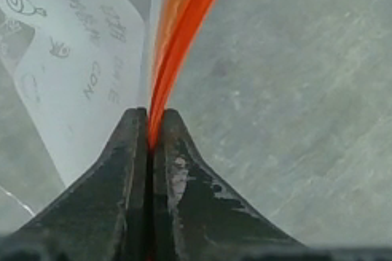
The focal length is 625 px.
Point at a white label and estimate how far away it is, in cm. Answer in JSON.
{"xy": [69, 40], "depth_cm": 32.7}
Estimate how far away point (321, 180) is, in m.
0.335
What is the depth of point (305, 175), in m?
0.334
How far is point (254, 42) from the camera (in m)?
0.322
